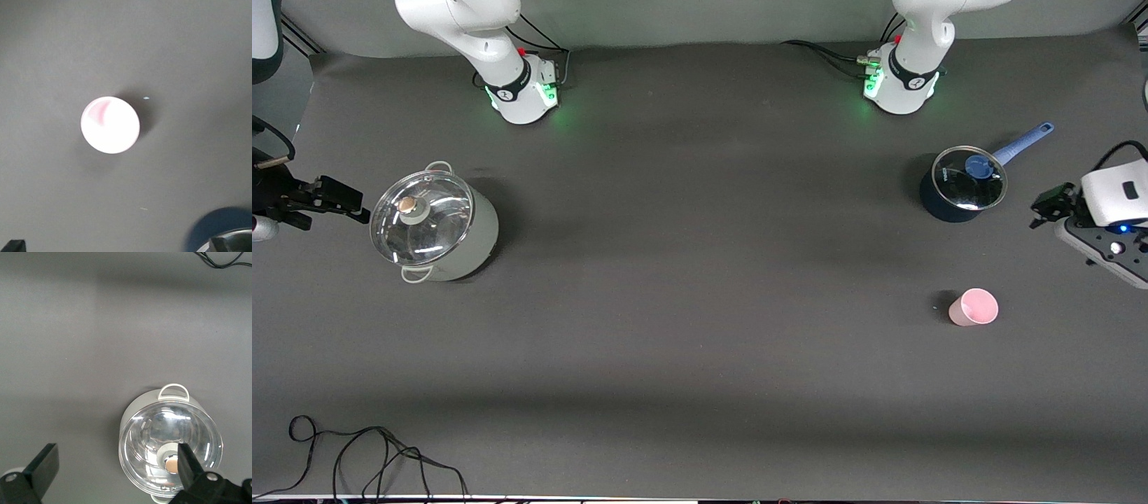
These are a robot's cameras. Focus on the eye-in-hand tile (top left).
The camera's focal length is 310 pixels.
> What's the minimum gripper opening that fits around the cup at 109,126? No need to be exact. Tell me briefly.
About 8 cm across.
